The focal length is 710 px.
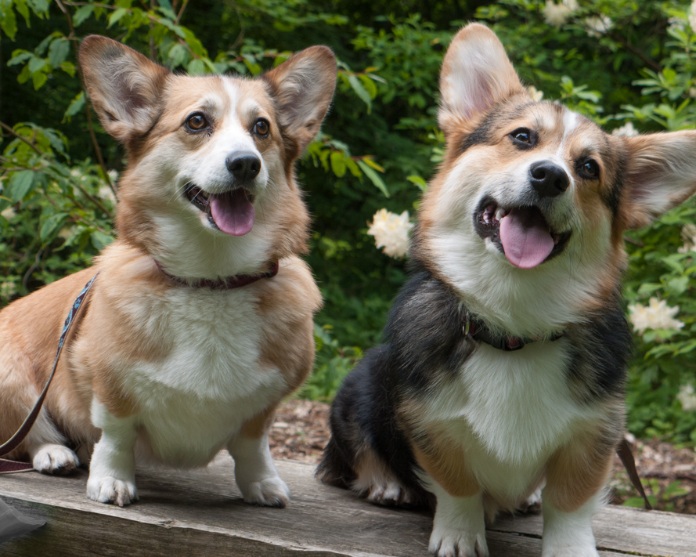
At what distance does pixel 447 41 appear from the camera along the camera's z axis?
6.16 m

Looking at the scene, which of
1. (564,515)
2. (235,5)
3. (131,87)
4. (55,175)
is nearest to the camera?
(564,515)

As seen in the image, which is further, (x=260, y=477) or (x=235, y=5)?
(x=235, y=5)

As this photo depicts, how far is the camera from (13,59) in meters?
3.14

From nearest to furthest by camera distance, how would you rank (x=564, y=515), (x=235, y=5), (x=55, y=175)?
(x=564, y=515), (x=55, y=175), (x=235, y=5)

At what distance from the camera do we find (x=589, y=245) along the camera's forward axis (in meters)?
2.00

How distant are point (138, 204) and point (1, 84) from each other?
201 inches

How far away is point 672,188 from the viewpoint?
82.9 inches

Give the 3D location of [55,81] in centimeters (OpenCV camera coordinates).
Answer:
(-262, -176, 631)

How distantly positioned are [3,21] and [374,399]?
6.97 ft

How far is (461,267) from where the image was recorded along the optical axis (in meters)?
2.01

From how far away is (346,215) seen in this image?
7204 millimetres

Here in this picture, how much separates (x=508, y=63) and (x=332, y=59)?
587 millimetres

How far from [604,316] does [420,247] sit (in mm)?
566

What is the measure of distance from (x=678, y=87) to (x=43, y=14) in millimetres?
2960

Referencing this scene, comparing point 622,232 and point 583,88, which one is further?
point 583,88

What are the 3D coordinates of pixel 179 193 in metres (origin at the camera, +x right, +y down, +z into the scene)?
(-0.52, -0.26, 2.17)

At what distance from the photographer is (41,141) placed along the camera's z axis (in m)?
3.26

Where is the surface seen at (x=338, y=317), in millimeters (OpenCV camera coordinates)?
(-84, 349, 6306)

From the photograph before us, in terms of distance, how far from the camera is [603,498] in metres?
2.08

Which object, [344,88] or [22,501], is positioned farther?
[344,88]

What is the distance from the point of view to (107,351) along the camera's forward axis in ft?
6.97

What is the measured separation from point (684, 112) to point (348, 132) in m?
3.85
